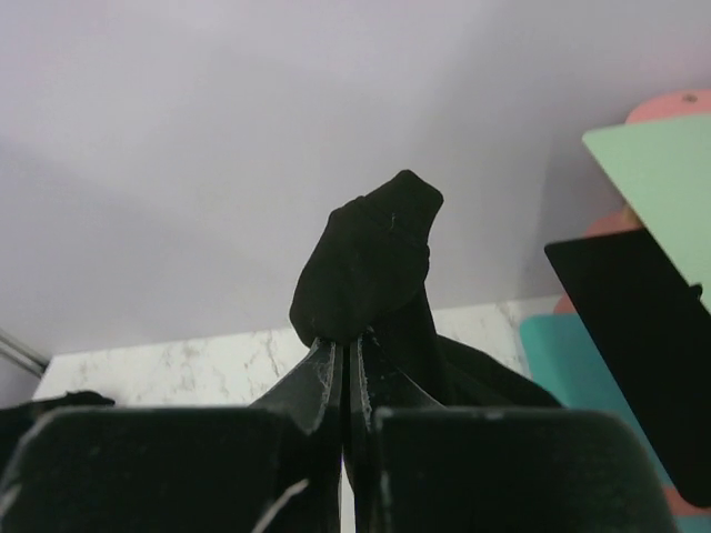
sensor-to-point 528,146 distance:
51.9 cm.
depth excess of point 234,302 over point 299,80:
30.0 cm.
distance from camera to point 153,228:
62.2 cm.
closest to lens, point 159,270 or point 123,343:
Point 159,270.
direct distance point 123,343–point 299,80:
66.8 cm.
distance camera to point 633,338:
44.0 cm.
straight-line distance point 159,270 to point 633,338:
65.3 cm.
